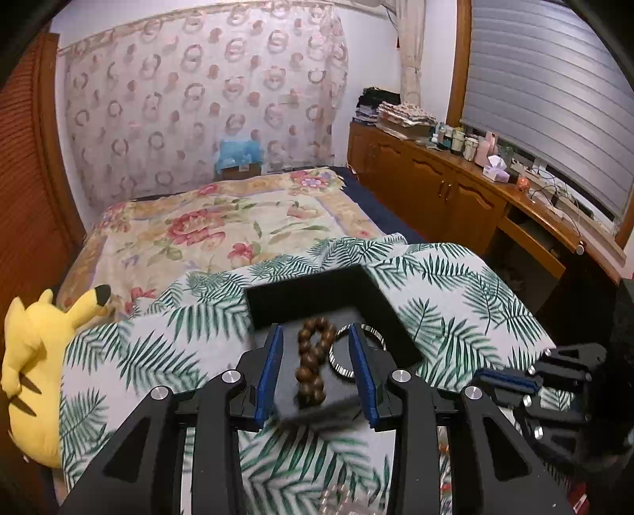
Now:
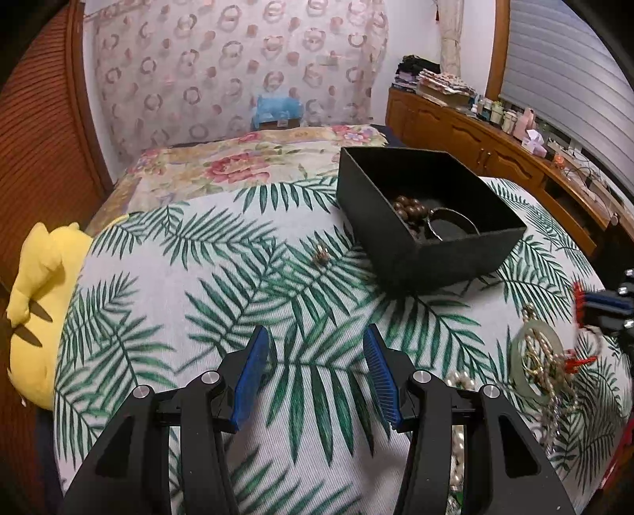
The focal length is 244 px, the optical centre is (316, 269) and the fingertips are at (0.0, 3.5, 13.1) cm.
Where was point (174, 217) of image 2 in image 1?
[124, 338]
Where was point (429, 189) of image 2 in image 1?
[344, 301]
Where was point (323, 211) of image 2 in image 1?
[238, 340]
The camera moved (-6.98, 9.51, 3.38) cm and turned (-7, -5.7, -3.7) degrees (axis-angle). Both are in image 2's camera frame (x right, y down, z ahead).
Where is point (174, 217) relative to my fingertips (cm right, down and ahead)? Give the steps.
Match in image 1: (124, 338)
Lens distortion: too large to triangulate
Depth by eye ~ 21.8 cm
Right of the camera ~ -14.7 cm
Down from the camera ~ -5.4 cm
From the fingertips = (right, down, depth) - fingertips = (-14.7, -5.4, 21.8) - (0.0, 3.5, 13.1) = (-14.7, -8.9, 8.7) cm
Is that point where the fingertips would close? no
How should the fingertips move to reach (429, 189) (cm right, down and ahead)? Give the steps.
Match in image 1: (344, 301)
Lens distortion: too large to triangulate
Depth by eye ~ 24.5 cm
Right of the camera ~ 12.8 cm
Down from the camera ~ -9.2 cm
From the fingertips = (right, down, depth) - fingertips = (12.8, -9.2, 24.5) - (0.0, 3.5, 13.1) = (12.8, -12.7, 11.4) cm
Is that point where the fingertips would close? no
